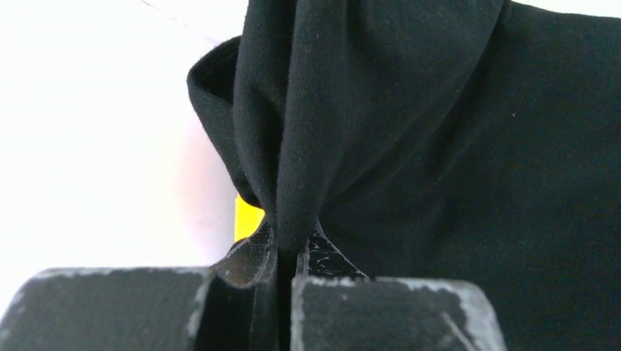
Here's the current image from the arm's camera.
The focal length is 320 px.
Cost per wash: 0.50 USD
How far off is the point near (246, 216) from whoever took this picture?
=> That's 0.366 m.
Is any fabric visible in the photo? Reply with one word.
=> Yes
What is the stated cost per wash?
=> 0.50 USD
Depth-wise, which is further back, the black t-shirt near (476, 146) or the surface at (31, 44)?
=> I'd go with the surface at (31, 44).
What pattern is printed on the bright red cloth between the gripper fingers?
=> The cloth at the gripper fingers is black, not red, and no printed pattern is visible on it.
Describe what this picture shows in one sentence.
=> A gripper's two dark fingers are at a bunched piece of black cloth, with a bit of something yellow behind it and a bright white background.
